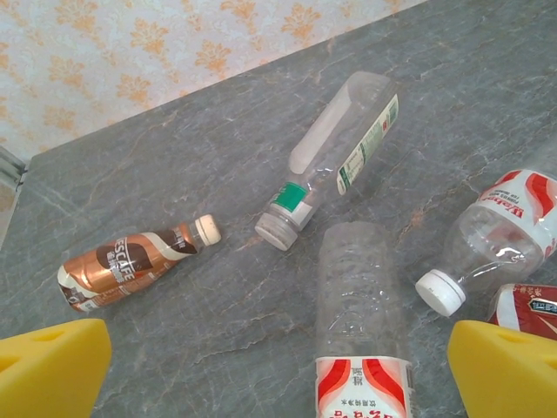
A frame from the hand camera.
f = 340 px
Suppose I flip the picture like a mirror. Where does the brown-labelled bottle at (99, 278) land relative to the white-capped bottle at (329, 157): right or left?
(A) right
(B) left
A
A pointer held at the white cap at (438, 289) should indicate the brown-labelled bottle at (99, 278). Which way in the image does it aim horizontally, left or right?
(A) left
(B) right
A
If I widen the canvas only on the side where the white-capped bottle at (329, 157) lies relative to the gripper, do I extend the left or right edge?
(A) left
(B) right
B
